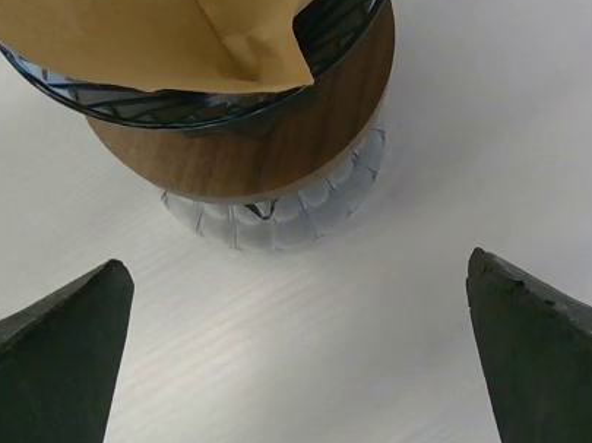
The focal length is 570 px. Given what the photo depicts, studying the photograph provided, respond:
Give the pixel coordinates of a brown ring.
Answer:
(278,142)

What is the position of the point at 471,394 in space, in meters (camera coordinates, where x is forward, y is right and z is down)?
(0.246, 0.077, 0.076)

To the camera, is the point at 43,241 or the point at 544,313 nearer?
the point at 544,313

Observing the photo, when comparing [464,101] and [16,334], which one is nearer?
[16,334]

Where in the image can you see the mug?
[278,215]

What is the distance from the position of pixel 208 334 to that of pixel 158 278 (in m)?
0.036

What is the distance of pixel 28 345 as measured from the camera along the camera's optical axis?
101 millimetres

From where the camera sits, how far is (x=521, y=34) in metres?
0.292

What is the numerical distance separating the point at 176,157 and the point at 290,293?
106 mm

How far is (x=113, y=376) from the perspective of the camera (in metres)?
0.138

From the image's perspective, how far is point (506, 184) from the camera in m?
0.271

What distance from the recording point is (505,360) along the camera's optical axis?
0.430 feet

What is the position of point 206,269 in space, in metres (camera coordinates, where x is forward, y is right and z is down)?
(0.274, -0.042, 0.023)

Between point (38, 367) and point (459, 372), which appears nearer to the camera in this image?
point (38, 367)

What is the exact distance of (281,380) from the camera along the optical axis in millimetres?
256

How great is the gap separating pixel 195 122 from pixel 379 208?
15.0cm

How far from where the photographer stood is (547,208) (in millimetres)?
266

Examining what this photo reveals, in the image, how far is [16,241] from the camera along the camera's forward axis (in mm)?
287

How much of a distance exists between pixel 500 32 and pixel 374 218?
0.120 m

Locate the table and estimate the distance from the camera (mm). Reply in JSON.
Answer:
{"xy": [300, 269], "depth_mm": 269}
